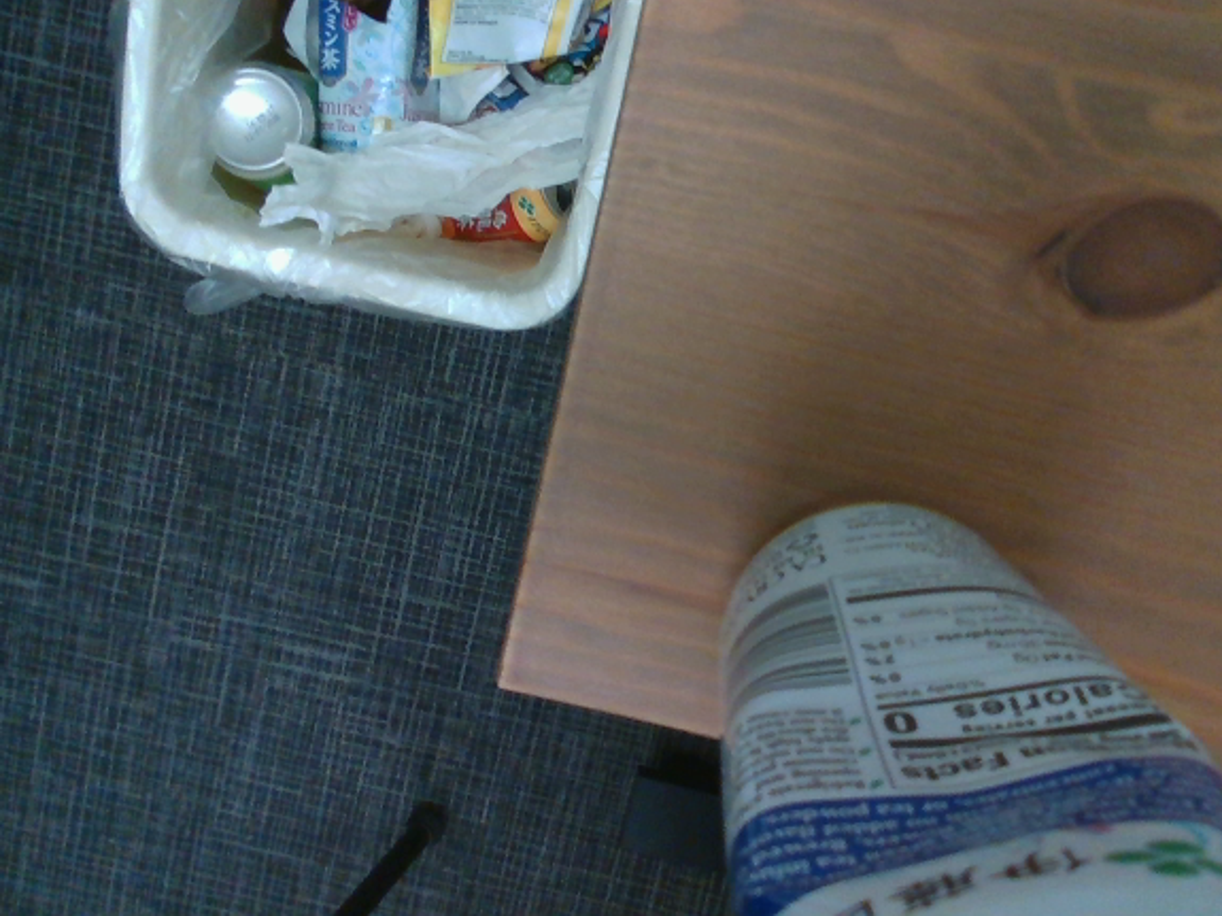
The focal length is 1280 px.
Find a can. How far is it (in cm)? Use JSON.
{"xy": [266, 107], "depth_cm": 62.5}
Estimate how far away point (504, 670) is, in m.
0.24
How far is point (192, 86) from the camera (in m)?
0.60
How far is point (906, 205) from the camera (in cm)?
22.4
